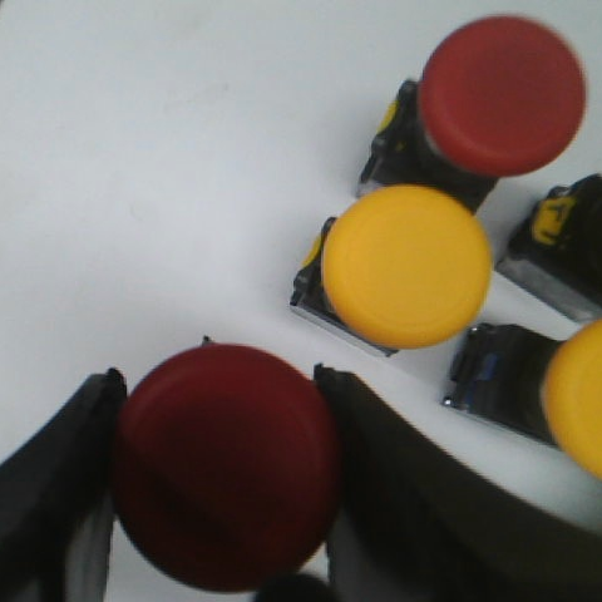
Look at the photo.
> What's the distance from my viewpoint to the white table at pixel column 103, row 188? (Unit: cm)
23 cm from the camera.
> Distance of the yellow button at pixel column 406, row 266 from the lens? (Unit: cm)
Around 14 cm.
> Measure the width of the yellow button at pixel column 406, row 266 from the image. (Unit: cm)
Best guess: 4 cm.
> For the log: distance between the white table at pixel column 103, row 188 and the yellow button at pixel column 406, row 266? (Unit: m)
Around 0.12 m.
